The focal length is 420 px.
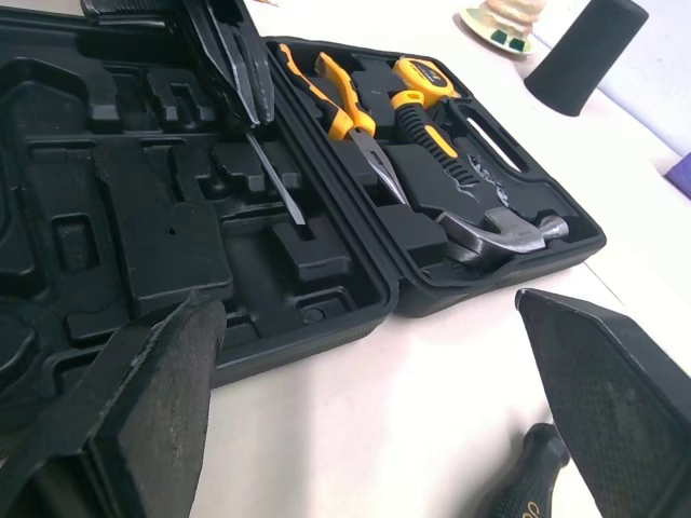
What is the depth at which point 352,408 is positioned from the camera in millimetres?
171

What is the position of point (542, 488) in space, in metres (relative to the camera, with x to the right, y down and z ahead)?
(0.074, 0.086, 0.160)

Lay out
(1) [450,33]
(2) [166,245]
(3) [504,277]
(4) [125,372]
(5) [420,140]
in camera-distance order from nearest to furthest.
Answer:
(4) [125,372] < (2) [166,245] < (3) [504,277] < (5) [420,140] < (1) [450,33]

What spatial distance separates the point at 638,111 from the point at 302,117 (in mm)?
569

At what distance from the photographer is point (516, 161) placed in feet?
1.069

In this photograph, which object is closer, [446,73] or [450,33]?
[446,73]

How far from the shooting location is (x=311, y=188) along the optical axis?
223mm

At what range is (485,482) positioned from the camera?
0.171 m

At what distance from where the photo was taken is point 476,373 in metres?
0.204

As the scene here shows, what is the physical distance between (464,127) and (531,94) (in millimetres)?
253

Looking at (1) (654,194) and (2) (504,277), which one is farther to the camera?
(1) (654,194)

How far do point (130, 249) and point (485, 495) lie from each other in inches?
6.71

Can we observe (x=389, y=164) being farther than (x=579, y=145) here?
No

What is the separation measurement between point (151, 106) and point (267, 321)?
14.7 centimetres

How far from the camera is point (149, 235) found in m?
0.173

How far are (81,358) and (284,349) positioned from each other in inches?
2.71

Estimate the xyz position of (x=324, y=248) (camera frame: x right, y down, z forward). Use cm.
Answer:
(-1.0, -0.6, 20.1)

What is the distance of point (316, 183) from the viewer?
223 millimetres

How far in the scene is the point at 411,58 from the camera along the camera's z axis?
36.6 cm

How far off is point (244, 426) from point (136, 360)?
0.100 metres

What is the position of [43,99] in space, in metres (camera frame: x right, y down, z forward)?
(-0.151, -0.081, 0.210)

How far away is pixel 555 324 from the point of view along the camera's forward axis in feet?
0.279

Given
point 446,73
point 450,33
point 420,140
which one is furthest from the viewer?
point 450,33
